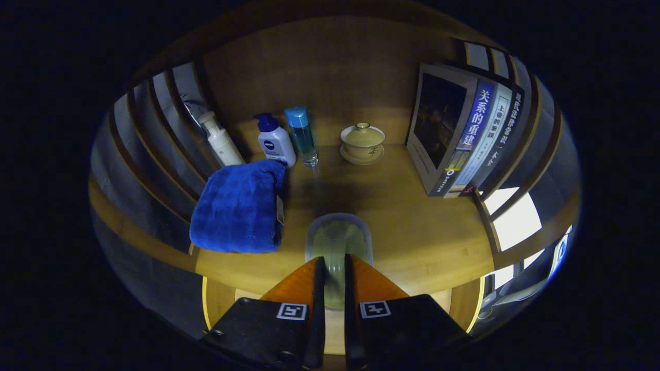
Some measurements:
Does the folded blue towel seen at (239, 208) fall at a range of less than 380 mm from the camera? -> yes
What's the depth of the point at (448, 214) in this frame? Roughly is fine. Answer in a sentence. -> The picture puts the point at (448, 214) at a depth of 220 mm.
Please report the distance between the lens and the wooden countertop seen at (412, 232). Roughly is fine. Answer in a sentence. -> From where the picture was taken, the wooden countertop seen at (412, 232) is about 213 mm away.
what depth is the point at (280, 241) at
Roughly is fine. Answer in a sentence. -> Measured from the camera, the point at (280, 241) is 222 mm away.
